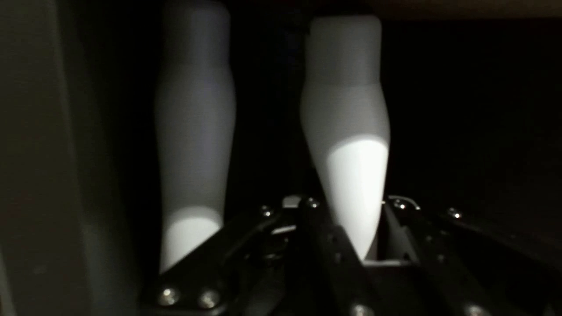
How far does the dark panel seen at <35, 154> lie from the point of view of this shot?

~7.4 centimeters

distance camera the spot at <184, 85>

~13.8 centimeters

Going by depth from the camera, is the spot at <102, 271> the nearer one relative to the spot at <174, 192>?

Yes

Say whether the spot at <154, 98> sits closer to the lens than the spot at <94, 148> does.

No

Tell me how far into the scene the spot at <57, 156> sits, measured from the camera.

~7.5 centimeters

